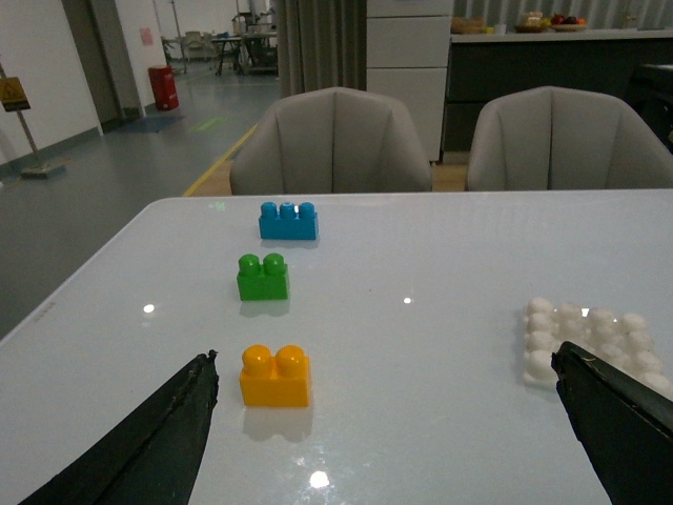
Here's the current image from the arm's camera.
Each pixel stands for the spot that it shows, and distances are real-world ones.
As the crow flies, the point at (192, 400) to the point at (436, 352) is 0.414 meters.
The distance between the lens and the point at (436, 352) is 0.467 meters.
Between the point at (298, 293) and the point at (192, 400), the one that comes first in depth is the point at (192, 400).
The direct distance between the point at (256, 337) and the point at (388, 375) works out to 0.165 meters.
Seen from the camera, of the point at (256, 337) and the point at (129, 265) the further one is the point at (129, 265).
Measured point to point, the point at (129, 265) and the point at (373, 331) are 0.418 meters apart.
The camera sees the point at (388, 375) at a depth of 0.441 meters.
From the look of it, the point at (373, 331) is 0.503 meters from the camera.
